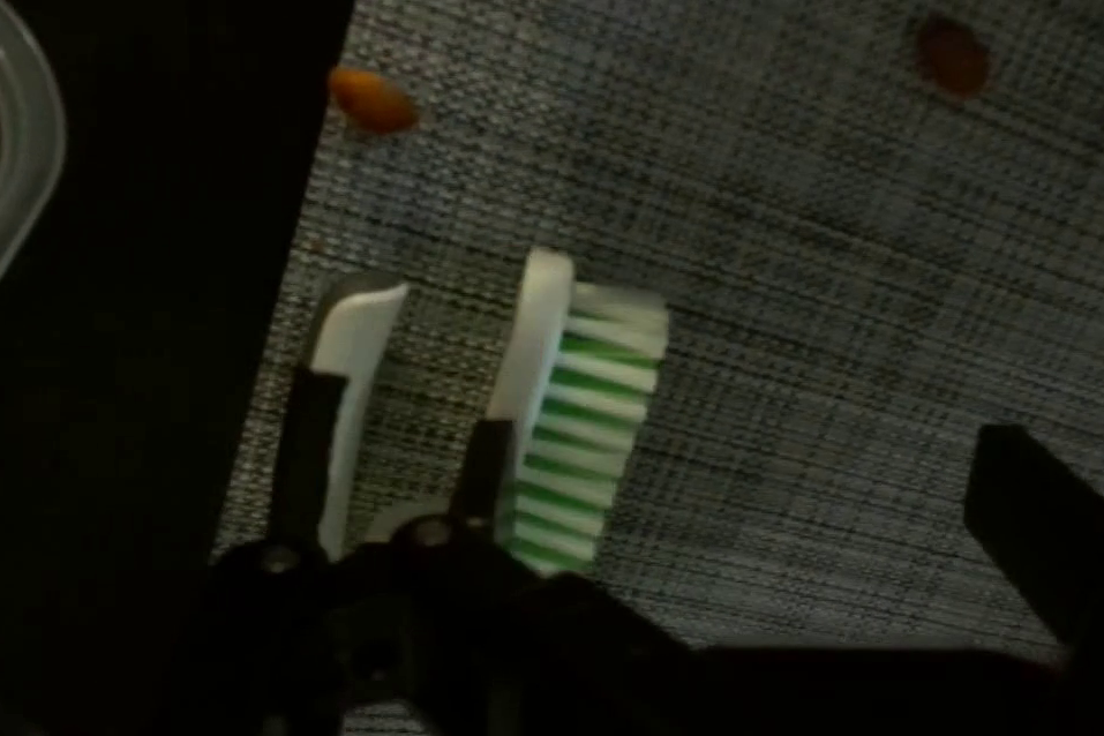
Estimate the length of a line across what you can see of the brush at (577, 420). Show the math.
True size ≈ 3.3 cm
Edges: (490, 397), (637, 436)
Size in pixels = √((637 − 490)² + (436 − 397)²) = 152 px
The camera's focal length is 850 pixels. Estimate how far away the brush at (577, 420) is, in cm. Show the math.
Distance = focal length × true size ÷ size in pixels = 850 × 3.3 ÷ 152 = 18.5 cm
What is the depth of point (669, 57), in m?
0.173
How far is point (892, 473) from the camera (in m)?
0.220
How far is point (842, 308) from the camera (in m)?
0.201
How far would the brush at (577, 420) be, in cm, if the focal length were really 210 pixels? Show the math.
Distance = focal length × true size ÷ size in pixels = 210 × 3.3 ÷ 152 = 4.6 cm
